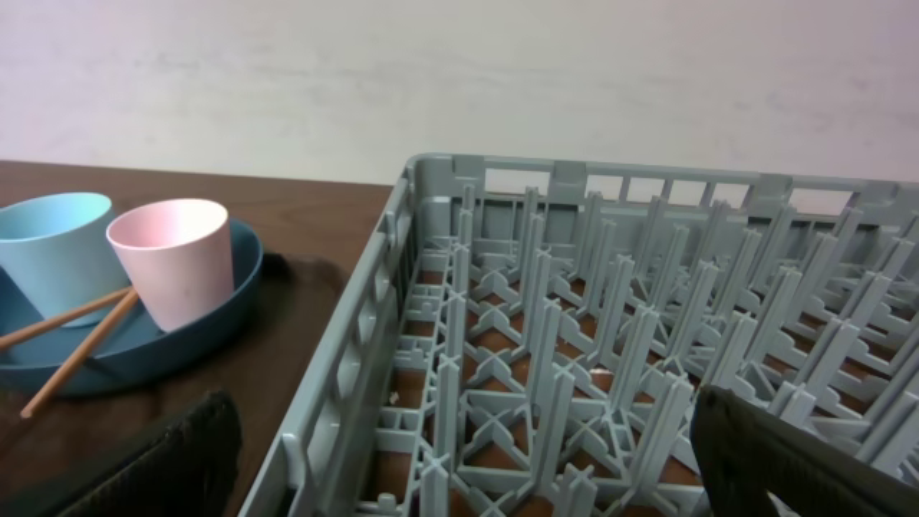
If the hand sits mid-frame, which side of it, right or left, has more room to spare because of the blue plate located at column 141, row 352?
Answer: right
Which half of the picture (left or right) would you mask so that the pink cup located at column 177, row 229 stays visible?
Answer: right
